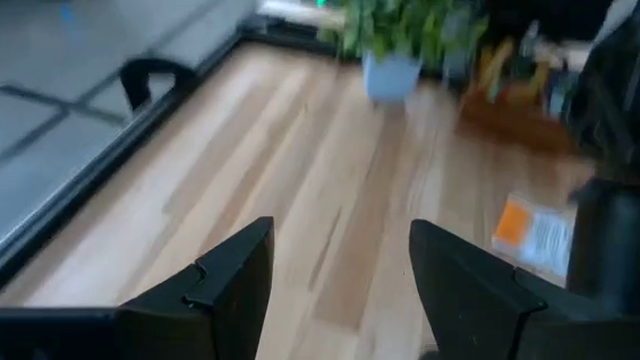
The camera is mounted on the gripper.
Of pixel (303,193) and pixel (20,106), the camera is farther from pixel (20,106).
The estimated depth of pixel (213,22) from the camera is 256.6 cm.
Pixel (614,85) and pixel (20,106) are 238.3 cm apart.
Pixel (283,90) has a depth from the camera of 48.4 cm.
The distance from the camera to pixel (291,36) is 55.4 cm.
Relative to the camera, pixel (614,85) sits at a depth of 18.7 cm.
